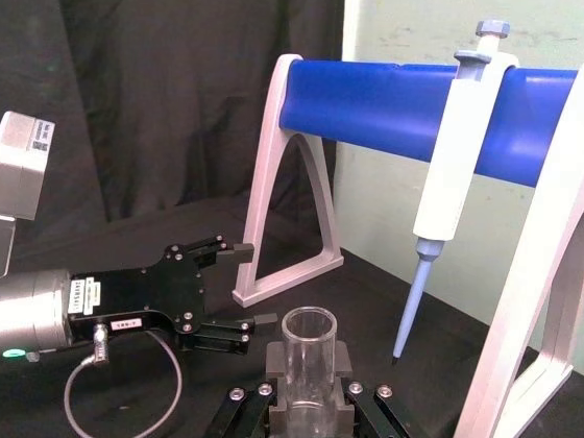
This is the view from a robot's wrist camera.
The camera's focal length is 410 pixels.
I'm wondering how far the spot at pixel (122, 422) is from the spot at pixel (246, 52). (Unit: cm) 62.7 cm.
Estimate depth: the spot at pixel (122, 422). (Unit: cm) 33.9 cm.
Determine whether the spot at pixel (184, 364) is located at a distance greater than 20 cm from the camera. Yes.
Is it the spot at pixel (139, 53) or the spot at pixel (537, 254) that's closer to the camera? The spot at pixel (537, 254).
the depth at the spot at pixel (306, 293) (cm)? 52.4 cm.
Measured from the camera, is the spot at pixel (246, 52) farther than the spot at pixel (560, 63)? Yes.
